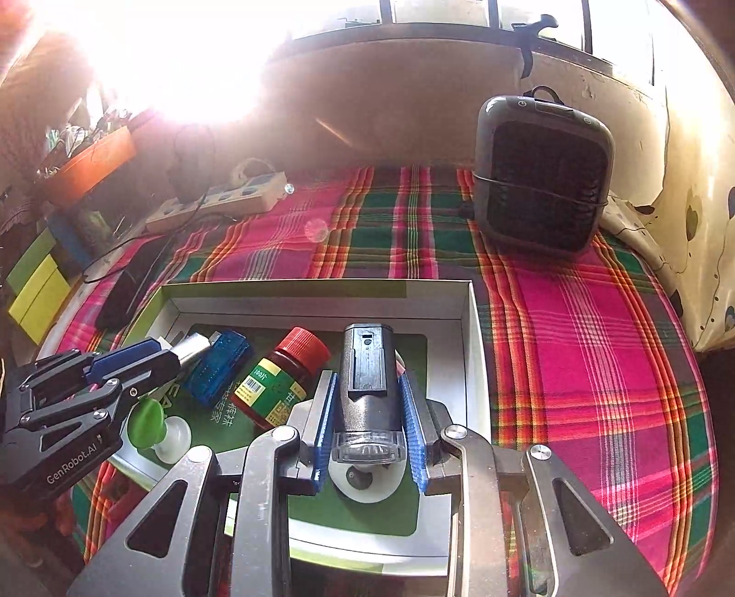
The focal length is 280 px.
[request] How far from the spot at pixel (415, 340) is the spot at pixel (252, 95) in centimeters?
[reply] around 41.9 cm
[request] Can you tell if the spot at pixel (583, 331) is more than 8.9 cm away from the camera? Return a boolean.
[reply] true
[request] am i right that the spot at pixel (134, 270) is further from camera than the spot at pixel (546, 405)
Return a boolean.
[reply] true
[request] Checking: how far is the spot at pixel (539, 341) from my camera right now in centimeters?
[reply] around 16.1 cm
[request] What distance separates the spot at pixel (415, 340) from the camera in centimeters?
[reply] around 17.4 cm
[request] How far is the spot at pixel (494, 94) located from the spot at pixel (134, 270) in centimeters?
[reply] around 52.3 cm
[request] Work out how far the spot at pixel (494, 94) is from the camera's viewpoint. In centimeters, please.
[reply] around 25.9 cm
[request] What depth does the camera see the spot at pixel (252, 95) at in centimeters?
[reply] around 31.1 cm
